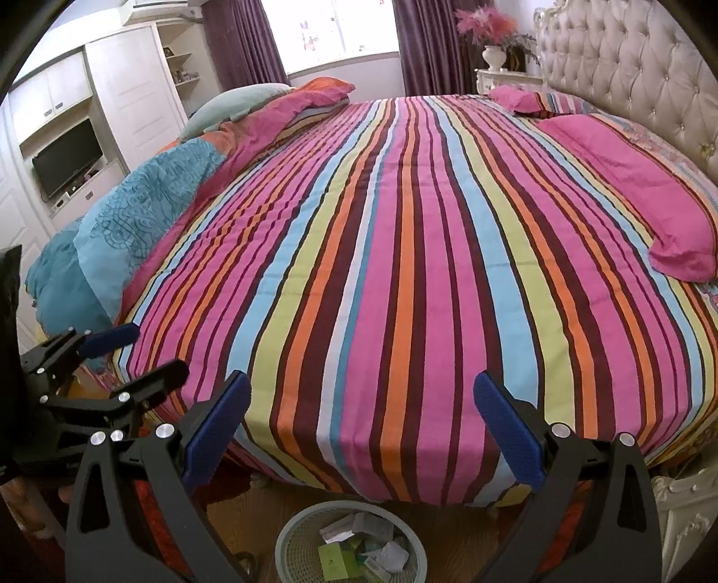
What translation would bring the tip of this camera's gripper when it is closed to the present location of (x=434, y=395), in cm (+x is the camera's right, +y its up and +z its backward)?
(5.5, -4.3, -7.6)

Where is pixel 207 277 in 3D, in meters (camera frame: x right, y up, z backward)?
(-0.242, 0.027, -0.374)

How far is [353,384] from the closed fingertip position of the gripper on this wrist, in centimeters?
10.5

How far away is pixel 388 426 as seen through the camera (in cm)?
20.0

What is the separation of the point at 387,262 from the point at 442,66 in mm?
2673

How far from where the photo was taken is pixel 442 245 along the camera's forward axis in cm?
31.6

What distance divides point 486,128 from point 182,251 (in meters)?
0.827

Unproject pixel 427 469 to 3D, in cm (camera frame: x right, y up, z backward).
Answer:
(5.2, -14.2, -18.8)

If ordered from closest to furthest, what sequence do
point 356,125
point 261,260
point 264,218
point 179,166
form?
point 261,260, point 264,218, point 179,166, point 356,125

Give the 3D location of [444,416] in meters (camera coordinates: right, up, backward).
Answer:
(0.063, -0.095, -0.194)

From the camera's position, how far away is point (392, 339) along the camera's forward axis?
0.801ft

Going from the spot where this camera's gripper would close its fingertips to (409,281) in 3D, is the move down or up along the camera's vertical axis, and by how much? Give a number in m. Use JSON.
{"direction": "up", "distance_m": 0.051}

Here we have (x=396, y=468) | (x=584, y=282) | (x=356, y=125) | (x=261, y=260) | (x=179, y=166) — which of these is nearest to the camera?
(x=396, y=468)

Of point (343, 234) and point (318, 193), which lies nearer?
point (343, 234)

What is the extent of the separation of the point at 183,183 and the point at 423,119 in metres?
0.739

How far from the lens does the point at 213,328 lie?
30.0 centimetres

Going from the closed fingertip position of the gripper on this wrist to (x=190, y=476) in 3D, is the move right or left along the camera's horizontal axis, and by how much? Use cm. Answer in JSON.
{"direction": "left", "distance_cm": 4.9}

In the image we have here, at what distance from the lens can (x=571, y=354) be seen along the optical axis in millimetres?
190

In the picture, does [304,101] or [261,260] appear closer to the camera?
[261,260]

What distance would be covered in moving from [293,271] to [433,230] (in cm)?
18.4

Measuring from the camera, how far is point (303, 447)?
8.54 inches

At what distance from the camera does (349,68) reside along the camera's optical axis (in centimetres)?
202.3

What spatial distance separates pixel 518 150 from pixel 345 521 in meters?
0.873

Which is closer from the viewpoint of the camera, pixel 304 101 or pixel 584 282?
pixel 584 282

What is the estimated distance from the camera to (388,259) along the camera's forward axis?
0.318 metres

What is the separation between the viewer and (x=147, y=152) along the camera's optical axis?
147.0 cm

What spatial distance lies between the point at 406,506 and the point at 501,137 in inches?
36.84
